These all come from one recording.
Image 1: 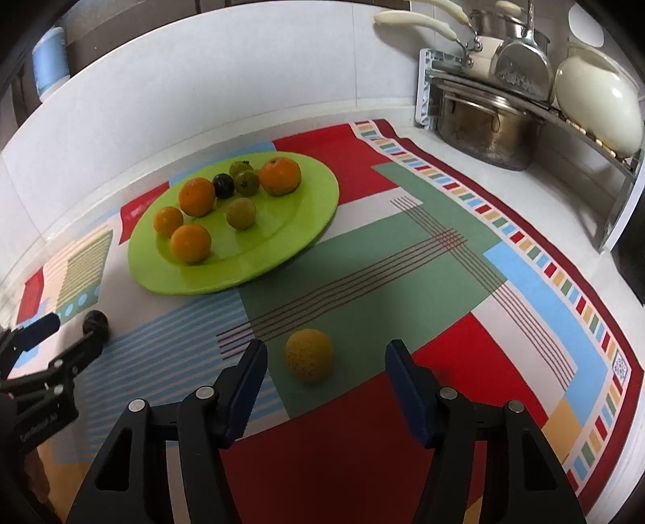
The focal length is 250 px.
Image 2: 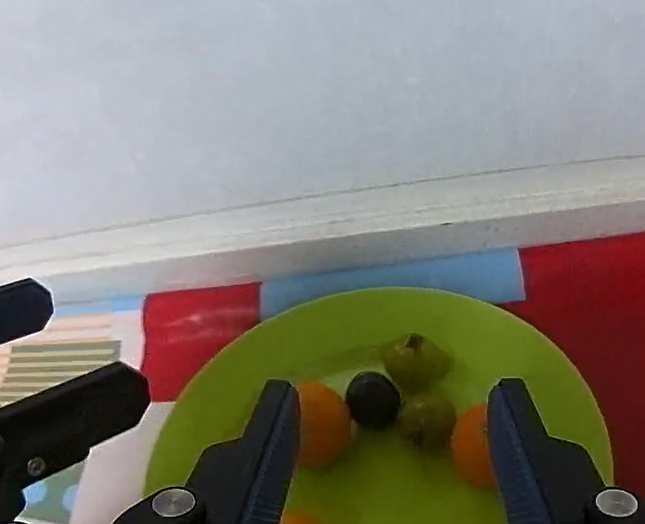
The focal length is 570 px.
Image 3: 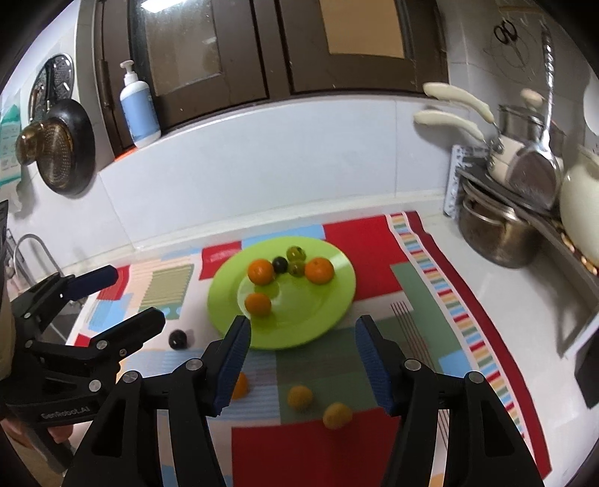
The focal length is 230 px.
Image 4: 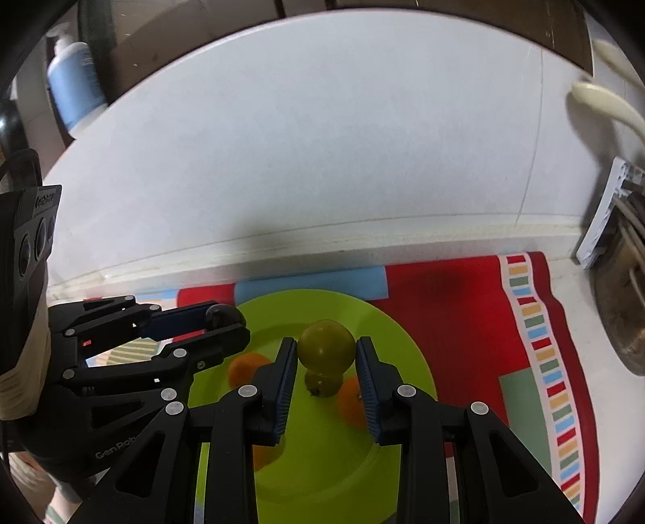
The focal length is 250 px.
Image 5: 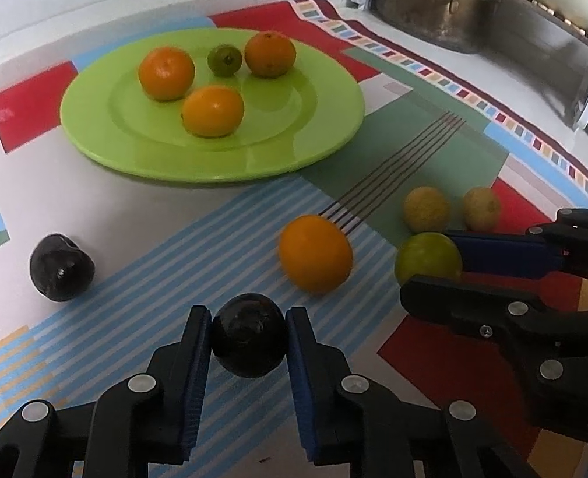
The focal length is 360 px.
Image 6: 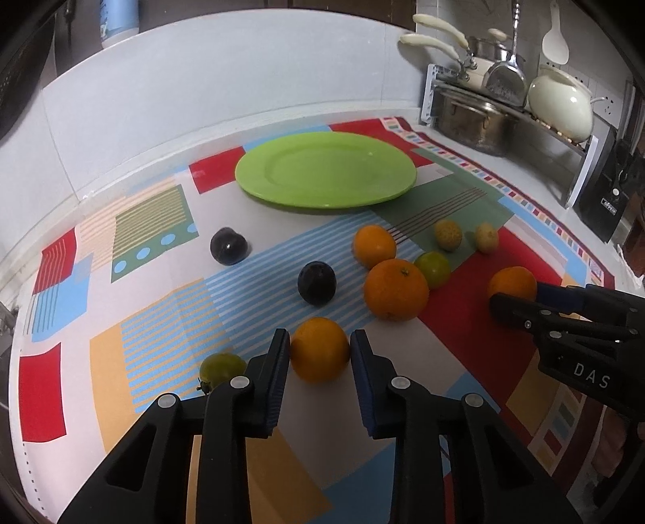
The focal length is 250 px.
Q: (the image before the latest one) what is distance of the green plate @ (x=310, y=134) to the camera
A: The distance from the camera to the green plate @ (x=310, y=134) is 21.4 cm.
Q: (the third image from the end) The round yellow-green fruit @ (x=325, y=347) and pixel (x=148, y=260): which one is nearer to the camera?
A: Of the round yellow-green fruit @ (x=325, y=347) and pixel (x=148, y=260), the camera is closer to the round yellow-green fruit @ (x=325, y=347).
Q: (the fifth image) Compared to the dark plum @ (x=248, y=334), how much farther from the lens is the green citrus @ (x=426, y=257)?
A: Measured from the camera, the green citrus @ (x=426, y=257) sits behind the dark plum @ (x=248, y=334) by 3.0 cm.
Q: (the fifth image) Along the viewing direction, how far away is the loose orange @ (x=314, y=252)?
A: As far as I can tell, the loose orange @ (x=314, y=252) is 14.5 cm from the camera.
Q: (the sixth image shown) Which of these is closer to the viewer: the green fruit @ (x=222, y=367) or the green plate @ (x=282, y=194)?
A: When the green fruit @ (x=222, y=367) and the green plate @ (x=282, y=194) are compared by distance to the camera, the closer is the green fruit.
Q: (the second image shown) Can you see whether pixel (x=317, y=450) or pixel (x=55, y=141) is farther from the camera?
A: Of pixel (x=317, y=450) and pixel (x=55, y=141), the one sitting further away is pixel (x=55, y=141).
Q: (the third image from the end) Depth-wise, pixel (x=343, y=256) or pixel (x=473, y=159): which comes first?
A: Weighing pixel (x=343, y=256) against pixel (x=473, y=159) for camera distance, the nearer is pixel (x=473, y=159).
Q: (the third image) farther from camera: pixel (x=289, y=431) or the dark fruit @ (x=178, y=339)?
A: Of pixel (x=289, y=431) and the dark fruit @ (x=178, y=339), the one farther from the camera is the dark fruit @ (x=178, y=339).
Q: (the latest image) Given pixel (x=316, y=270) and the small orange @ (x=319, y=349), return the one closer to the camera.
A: From the camera's viewpoint, the closer of pixel (x=316, y=270) and the small orange @ (x=319, y=349) is the small orange @ (x=319, y=349).
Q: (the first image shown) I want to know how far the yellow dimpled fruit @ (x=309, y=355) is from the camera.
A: Seen from the camera, the yellow dimpled fruit @ (x=309, y=355) lies at a depth of 11.7 cm.
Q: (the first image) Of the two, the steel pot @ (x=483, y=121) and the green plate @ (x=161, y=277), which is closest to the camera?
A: In the depth comparison of the steel pot @ (x=483, y=121) and the green plate @ (x=161, y=277), the closer one is the green plate.
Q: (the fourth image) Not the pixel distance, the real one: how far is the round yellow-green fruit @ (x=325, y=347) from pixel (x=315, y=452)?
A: The distance separating the round yellow-green fruit @ (x=325, y=347) and pixel (x=315, y=452) is roughly 10.3 cm.
